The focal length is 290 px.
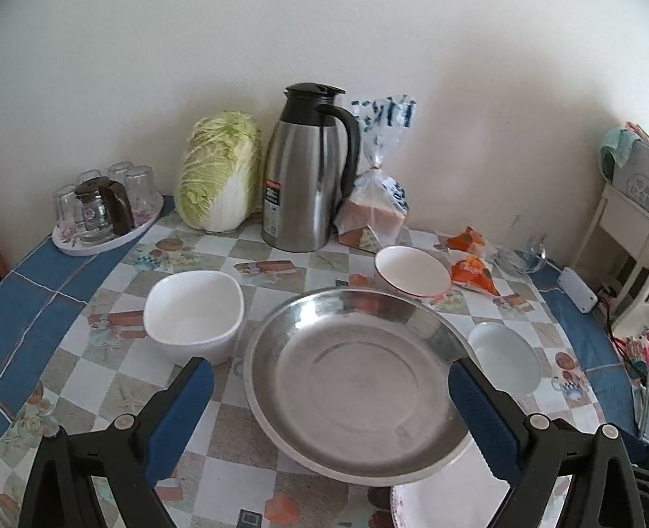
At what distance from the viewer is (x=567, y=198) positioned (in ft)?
1.812

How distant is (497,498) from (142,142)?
872 millimetres

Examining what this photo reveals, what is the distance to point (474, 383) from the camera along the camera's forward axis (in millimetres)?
84

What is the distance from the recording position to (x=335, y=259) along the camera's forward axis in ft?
1.624

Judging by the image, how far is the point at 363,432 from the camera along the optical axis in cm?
23.4

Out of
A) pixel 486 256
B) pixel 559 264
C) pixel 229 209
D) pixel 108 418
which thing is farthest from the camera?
pixel 559 264

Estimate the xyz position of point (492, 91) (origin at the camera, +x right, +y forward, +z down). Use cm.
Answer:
(34.2, 45.3, -36.1)

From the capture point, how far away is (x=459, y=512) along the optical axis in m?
0.178

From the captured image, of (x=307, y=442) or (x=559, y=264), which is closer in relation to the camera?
(x=307, y=442)

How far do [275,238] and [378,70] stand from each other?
374mm

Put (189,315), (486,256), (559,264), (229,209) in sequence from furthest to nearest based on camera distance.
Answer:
(559,264), (486,256), (229,209), (189,315)

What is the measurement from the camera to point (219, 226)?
485 mm

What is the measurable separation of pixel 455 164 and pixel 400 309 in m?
0.390

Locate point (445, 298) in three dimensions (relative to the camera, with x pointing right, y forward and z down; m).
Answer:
(0.196, 0.445, 0.055)

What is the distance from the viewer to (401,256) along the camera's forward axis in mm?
430

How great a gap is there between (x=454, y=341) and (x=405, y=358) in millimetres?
59

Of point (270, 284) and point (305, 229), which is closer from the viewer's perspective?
point (270, 284)

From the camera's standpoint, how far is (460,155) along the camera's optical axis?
0.542m

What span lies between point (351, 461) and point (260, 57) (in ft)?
2.087

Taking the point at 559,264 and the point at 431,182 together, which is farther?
the point at 559,264

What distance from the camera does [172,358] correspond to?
10.58 inches

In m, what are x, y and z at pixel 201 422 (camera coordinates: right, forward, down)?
(-0.121, 0.238, 0.153)

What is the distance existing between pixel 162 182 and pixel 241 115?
0.307m
